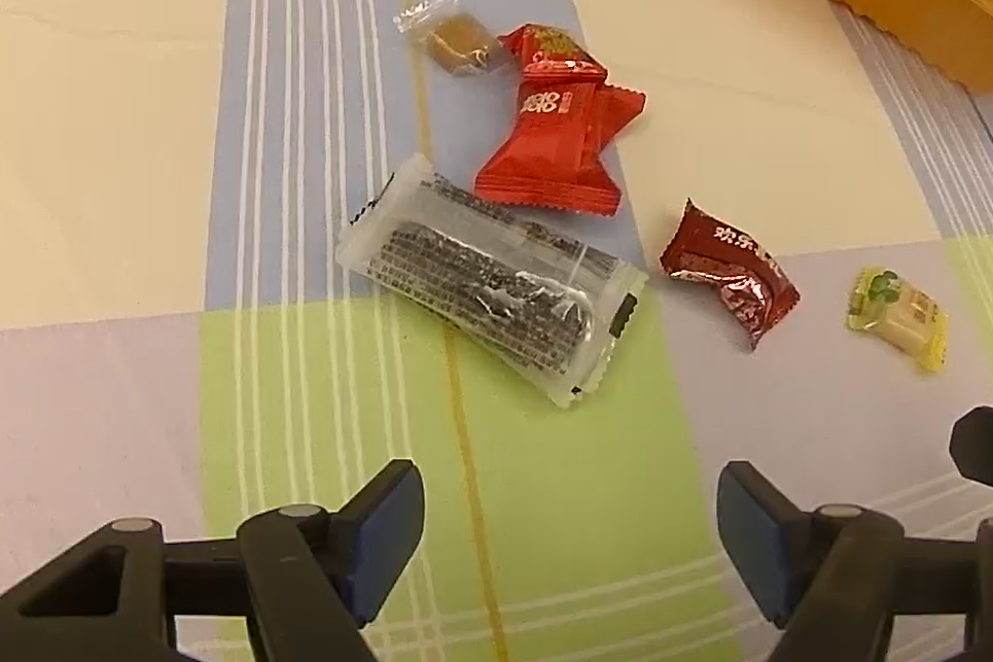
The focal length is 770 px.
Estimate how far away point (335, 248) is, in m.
0.241
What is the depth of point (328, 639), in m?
0.069
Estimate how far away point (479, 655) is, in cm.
19.5
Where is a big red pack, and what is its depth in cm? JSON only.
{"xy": [556, 143], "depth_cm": 25.3}
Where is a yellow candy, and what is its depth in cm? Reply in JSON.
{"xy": [896, 316], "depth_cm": 27.2}
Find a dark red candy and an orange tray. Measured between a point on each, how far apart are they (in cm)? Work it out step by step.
Dark red candy: pixel (725, 272), depth ≈ 25.6 cm
Orange tray: pixel (985, 18), depth ≈ 31.6 cm
Gap across the image ≈ 19.4 cm
Depth gap = 31.6 - 25.6 = 6.0 cm
Straight-line distance = √(gap across the image² + depth gap²) = √(19.4² + 6.0²) = 20.3 cm
